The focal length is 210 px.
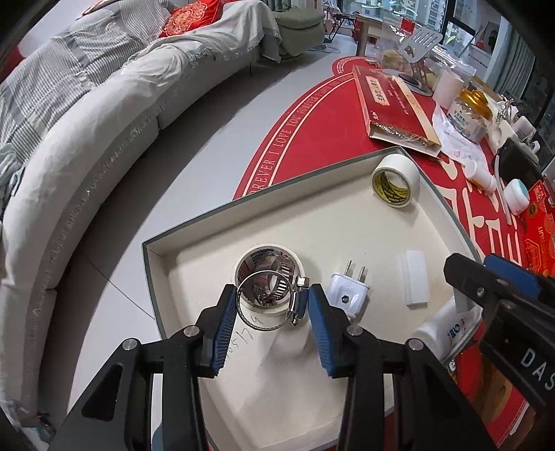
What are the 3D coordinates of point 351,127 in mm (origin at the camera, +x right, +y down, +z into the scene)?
(114, -158, 264)

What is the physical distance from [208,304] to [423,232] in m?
0.224

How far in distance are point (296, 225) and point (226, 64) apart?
43.17 inches

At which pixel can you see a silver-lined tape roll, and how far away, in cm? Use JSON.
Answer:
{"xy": [267, 274], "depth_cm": 14.8}

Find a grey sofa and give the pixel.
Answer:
(87, 156)

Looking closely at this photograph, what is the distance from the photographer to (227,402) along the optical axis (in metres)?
0.132

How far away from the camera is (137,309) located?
0.581 meters

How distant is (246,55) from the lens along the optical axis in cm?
88.8

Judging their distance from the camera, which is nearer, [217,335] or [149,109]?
[217,335]

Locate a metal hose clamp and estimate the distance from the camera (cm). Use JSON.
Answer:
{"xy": [267, 300], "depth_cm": 14.1}

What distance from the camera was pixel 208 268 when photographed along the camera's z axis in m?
0.182

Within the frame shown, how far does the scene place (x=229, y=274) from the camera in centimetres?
17.9

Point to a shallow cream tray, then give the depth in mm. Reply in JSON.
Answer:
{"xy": [222, 222], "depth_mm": 184}

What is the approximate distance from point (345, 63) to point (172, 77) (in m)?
0.657

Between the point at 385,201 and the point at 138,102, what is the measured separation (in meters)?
0.781

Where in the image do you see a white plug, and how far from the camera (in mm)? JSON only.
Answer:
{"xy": [349, 288], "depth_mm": 150}

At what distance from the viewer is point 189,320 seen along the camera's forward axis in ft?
0.537

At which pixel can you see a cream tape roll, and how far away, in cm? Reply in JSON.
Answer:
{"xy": [395, 180], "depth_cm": 21.6}

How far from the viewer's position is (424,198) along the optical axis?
192 millimetres

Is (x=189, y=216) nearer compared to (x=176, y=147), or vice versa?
(x=189, y=216)

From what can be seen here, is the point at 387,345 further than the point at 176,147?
No

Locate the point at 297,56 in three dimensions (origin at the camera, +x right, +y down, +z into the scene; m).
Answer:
(0.202, -1.430, 1.229)

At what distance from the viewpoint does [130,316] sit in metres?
0.570
